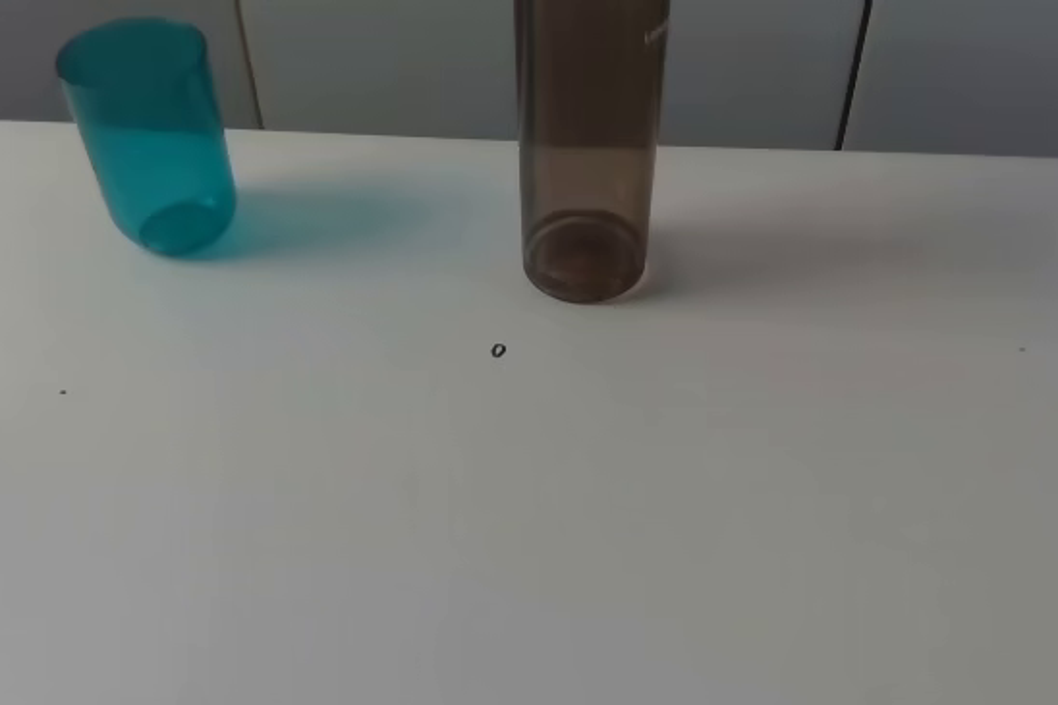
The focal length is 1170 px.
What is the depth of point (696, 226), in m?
0.61
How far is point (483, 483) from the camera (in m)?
0.49
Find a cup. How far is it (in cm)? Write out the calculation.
Pixel: (138, 82)
Opposite edges: (90, 157), (218, 114)
Size in the image = √((218 - 90)² + (157 - 114)²) = 135 px
Real size ≈ 6.1 cm
Distance from the camera = focal length × real size / size in the image = 1170 × 6.1 / 135 = 52.9 cm
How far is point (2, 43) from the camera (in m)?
0.77
